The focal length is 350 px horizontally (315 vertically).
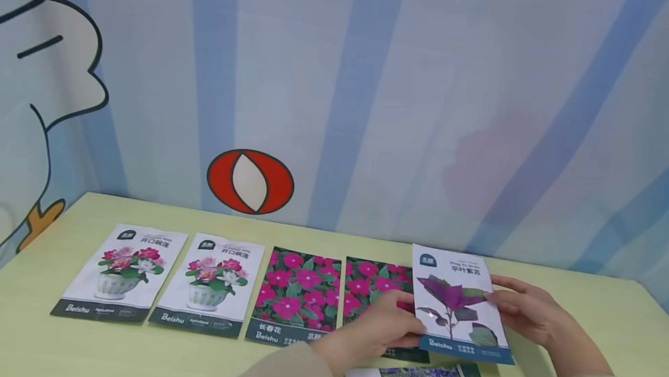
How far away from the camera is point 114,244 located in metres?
0.502

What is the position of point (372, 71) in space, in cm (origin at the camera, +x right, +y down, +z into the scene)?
(4.7, -16.3, 44.7)

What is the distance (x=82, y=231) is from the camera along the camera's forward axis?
1.694ft

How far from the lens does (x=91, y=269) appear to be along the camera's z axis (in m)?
0.462

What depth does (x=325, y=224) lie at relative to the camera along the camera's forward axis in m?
0.619

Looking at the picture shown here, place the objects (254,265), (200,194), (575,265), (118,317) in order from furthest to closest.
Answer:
(575,265), (200,194), (254,265), (118,317)

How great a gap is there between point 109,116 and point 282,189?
11.34 inches

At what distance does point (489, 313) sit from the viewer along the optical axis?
48.8cm

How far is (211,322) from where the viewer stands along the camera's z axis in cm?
43.6

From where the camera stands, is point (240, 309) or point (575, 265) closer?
point (240, 309)

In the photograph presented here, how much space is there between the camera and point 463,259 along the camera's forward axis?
1.816 feet

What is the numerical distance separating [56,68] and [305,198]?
1.335 ft

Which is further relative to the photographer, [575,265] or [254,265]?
[575,265]

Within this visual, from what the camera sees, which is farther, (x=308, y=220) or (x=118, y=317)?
(x=308, y=220)

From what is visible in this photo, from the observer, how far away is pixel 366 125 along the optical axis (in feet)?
1.635

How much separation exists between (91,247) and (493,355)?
563mm

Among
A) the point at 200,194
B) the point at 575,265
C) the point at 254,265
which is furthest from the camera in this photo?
the point at 575,265

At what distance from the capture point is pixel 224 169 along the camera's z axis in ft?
1.820

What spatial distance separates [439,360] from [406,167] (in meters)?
0.287

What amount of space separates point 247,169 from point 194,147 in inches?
3.50

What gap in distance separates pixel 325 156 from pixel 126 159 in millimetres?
321

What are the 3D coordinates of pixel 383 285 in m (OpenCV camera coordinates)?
(0.074, 0.162, 0.546)

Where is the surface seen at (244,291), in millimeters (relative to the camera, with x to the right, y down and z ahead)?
(-124, 157, 486)
